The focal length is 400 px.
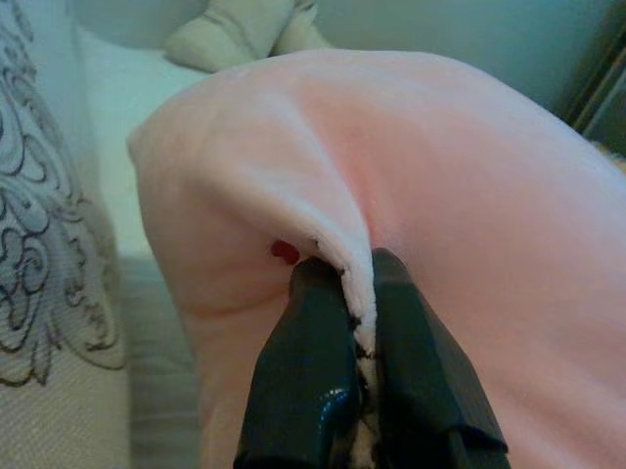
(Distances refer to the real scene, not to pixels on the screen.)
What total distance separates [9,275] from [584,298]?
6.66 inches

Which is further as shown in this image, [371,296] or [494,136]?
[494,136]

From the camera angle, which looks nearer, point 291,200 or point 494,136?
point 291,200

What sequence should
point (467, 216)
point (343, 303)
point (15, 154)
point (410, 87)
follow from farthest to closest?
1. point (15, 154)
2. point (410, 87)
3. point (467, 216)
4. point (343, 303)

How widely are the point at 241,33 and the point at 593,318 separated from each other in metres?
1.002

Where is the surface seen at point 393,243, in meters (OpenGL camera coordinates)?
(0.019, -0.002, -0.099)

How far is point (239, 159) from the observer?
103 millimetres

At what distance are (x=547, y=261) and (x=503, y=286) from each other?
13 mm

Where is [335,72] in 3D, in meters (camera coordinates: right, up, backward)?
(0.005, 0.056, -0.136)

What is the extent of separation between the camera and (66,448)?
0.427ft

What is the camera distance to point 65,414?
136mm

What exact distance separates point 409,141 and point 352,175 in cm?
2.0

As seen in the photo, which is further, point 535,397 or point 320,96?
point 320,96

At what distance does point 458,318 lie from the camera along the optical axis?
9.5cm

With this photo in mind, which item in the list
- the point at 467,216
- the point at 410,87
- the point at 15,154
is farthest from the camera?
the point at 15,154

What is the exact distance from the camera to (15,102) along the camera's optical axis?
7.25 inches

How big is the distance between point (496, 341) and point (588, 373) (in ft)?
0.062

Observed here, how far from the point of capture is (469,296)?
0.097 metres

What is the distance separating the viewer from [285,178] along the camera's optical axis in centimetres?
9.4

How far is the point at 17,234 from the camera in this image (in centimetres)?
14.1

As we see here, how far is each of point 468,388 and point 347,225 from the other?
0.120ft

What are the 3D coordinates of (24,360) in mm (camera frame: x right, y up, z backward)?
(-96, -40, -128)

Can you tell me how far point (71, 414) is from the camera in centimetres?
14.0
